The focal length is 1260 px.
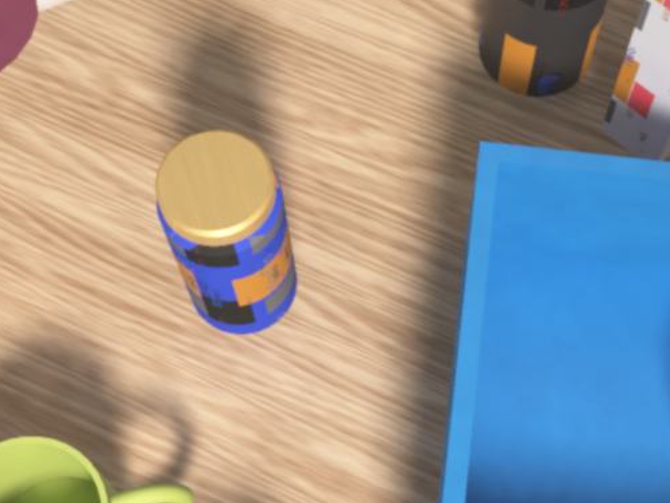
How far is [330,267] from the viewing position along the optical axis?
2.408 feet

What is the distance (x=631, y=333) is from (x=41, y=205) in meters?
0.354

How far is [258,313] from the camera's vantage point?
689mm

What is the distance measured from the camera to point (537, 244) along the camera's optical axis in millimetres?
711

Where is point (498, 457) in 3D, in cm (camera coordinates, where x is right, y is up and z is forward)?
(8.9, -11.3, 68.4)

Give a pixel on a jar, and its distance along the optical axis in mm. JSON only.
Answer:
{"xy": [228, 229], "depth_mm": 591}

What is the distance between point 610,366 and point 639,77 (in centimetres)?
16.2

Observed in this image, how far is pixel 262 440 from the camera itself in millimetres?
696

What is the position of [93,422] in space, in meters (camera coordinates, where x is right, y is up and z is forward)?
(-0.133, -0.095, 0.704)

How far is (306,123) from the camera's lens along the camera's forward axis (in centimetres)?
77.1

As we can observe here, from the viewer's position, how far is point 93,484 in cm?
68.6

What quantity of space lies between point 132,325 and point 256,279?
0.368 feet

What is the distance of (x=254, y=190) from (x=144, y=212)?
17.1cm

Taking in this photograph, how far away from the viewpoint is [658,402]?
69.2 cm

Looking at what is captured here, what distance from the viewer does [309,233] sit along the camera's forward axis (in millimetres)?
743
